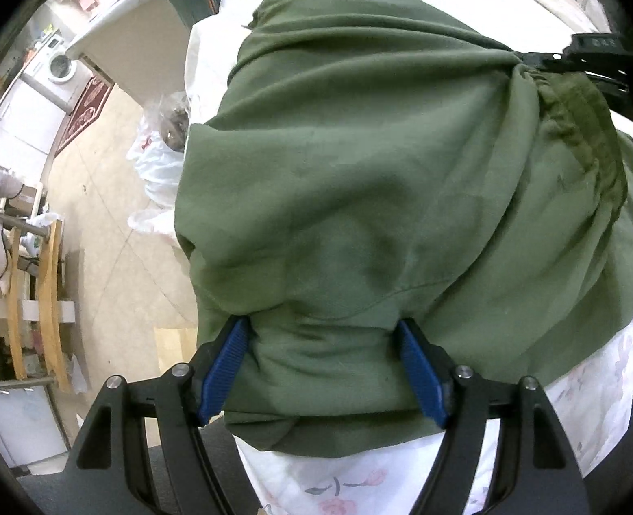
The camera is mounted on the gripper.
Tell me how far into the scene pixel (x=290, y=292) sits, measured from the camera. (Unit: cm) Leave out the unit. 9.1
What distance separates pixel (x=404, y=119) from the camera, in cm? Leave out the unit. 8.4
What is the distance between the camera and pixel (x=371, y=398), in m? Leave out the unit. 0.095
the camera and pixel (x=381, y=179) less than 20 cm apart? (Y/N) Y.
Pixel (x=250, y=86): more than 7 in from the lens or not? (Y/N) N.
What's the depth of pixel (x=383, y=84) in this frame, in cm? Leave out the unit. 8.3
